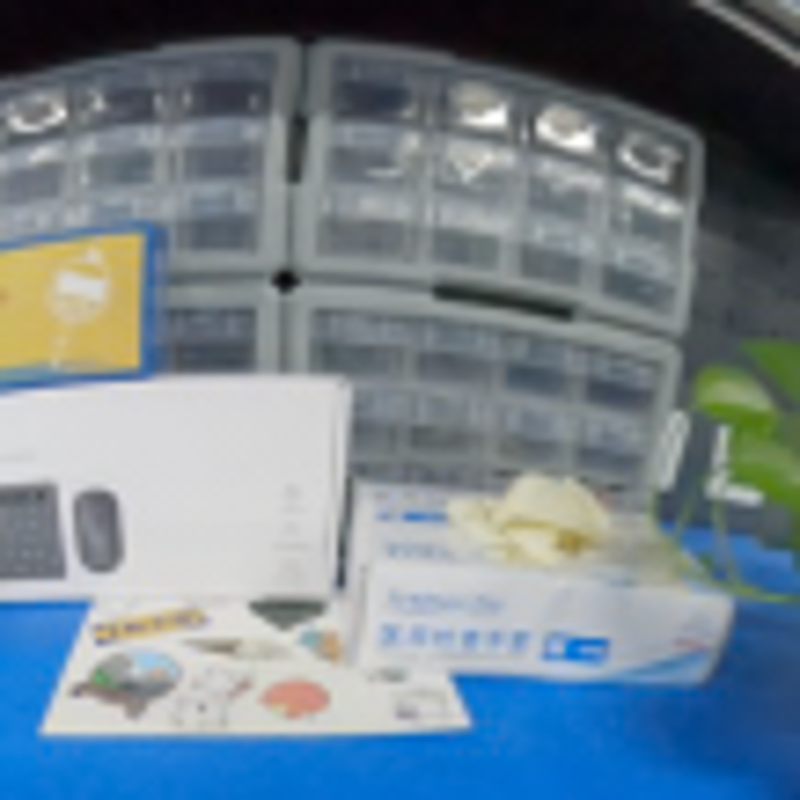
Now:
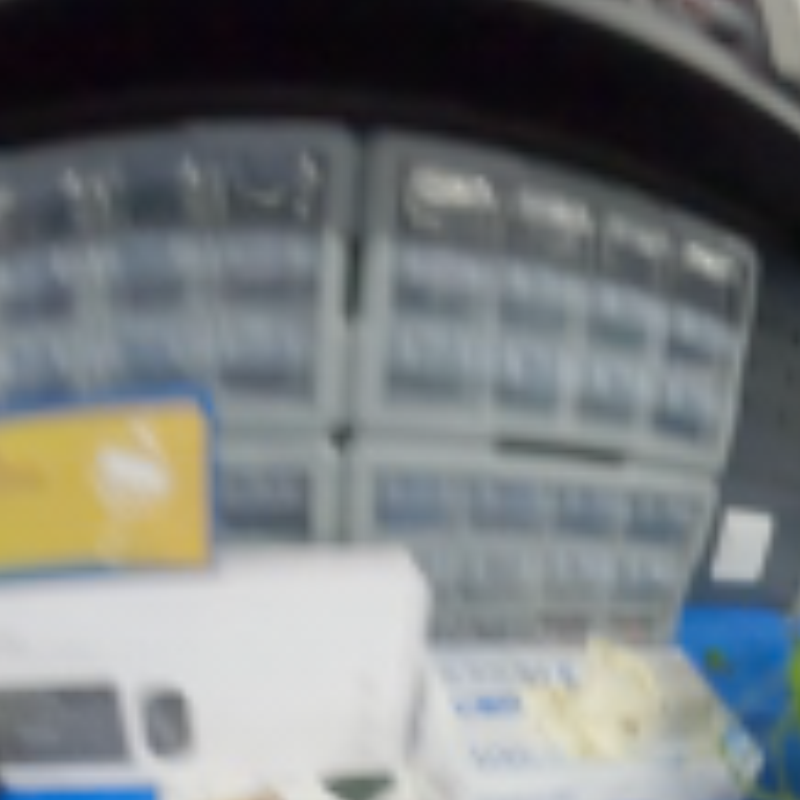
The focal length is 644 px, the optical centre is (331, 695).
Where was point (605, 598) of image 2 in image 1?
[567, 460]
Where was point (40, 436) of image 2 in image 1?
[9, 263]
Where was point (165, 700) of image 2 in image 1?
[94, 498]
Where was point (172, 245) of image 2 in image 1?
[141, 133]
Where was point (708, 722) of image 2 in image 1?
[663, 558]
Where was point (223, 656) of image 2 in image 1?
[153, 459]
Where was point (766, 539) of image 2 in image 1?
hidden
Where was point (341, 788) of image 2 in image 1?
[267, 612]
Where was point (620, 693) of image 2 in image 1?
[556, 504]
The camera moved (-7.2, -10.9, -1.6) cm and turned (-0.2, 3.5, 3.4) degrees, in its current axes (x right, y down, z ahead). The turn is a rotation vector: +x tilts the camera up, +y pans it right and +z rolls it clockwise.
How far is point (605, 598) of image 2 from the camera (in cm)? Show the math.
In image 1: (567, 460)
Lens distortion: too large to triangulate
Estimated depth: about 44.9 cm
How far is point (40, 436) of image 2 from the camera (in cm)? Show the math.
In image 1: (9, 263)
Lens distortion: too large to triangulate
Estimated depth: about 26.6 cm
